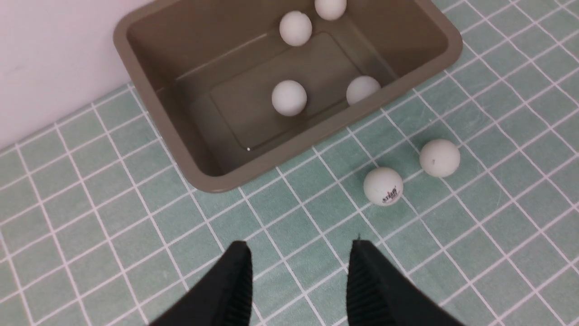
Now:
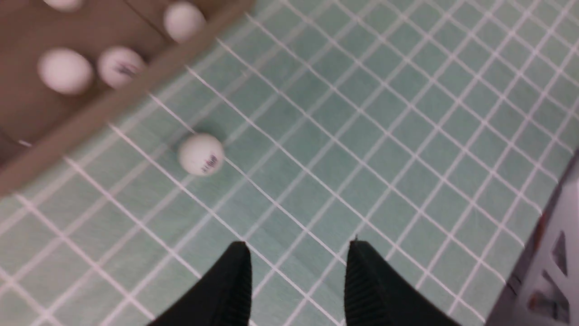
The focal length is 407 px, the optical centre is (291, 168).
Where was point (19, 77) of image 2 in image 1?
[252, 97]
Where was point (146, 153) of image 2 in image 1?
[335, 175]
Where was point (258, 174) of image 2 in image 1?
[430, 216]
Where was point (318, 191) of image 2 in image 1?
[488, 248]
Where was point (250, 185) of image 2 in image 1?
[421, 225]
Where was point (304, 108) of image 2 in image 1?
[485, 163]
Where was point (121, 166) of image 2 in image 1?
[314, 182]
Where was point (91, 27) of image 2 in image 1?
[310, 65]
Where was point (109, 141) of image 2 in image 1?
[309, 161]
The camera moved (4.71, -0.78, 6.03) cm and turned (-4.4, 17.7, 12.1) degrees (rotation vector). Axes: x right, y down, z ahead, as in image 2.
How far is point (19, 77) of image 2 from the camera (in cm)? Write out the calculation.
In image 1: (252, 97)
Lens distortion: small
Without the rotation = (252, 97) rotated by (4.4, -17.7, -12.1) degrees = (96, 82)
Disparity in x = 96 - 19 = 77 px
Pixels from centre = 96 - 291 = -195 px
Depth = (focal length * move right - pixels from centre * move ahead) / disparity = (407 * 4.71 - (-195) * 6.03) / 77 = (1916.97 - (-1175.85)) / 77 = 3092.82 / 77 = 40.2 cm
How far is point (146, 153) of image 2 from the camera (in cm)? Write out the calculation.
In image 1: (335, 175)
Lens distortion: small
Without the rotation = (335, 175) rotated by (4.4, -17.7, -12.1) degrees = (206, 148)
Disparity in x = 206 - 146 = 60 px
Pixels from centre = 206 - 291 = -85 px
Depth = (focal length * move right - pixels from centre * move ahead) / disparity = (407 * 4.71 - (-85) * 6.03) / 60 = (1916.97 - (-512.55)) / 60 = 2429.52 / 60 = 40.5 cm
